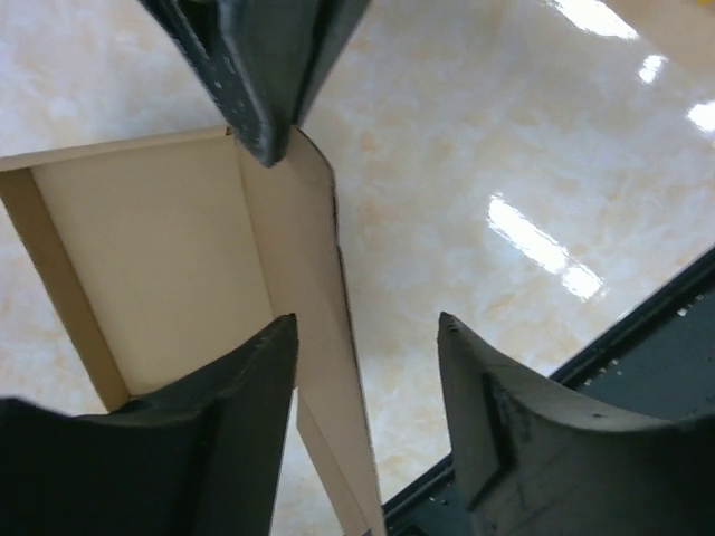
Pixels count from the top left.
[INFO] depth to pixel (x=496, y=51): 259 millimeters
[INFO] estimated depth of pixel (x=242, y=480): 87 millimeters
[INFO] pixel (x=402, y=106) distance from viewpoint: 280 millimeters
[INFO] range to pixel (x=671, y=57): 241 millimeters
[INFO] pixel (x=527, y=75) depth estimate: 259 millimeters
[INFO] range to pixel (x=468, y=87): 268 millimeters
